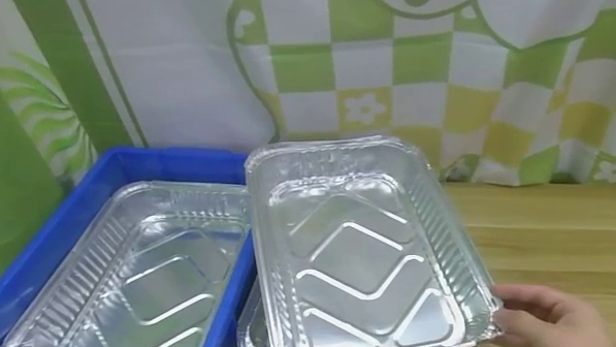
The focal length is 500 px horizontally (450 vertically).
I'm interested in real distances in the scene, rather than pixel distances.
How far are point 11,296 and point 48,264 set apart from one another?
56 millimetres

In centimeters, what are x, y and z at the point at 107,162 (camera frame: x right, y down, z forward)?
(-26.2, -1.2, 70.5)

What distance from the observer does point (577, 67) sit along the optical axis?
0.62 metres

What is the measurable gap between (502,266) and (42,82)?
66.0cm

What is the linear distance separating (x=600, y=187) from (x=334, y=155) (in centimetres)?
40.6

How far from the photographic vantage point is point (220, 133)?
74.4 centimetres

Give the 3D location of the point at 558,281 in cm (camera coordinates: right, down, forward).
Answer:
(30.7, 14.4, 56.6)

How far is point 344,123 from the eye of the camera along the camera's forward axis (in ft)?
2.28

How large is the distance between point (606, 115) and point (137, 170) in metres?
0.66

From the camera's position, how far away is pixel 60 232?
2.015 feet

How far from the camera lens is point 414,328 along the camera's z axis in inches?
18.08

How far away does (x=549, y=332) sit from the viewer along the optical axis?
0.36m

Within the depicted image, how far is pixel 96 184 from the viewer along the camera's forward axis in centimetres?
67.9

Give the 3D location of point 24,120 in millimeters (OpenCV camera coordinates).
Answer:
(-388, -77, 763)

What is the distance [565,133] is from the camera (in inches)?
27.27

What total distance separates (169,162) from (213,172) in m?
0.06

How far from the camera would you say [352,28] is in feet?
1.95
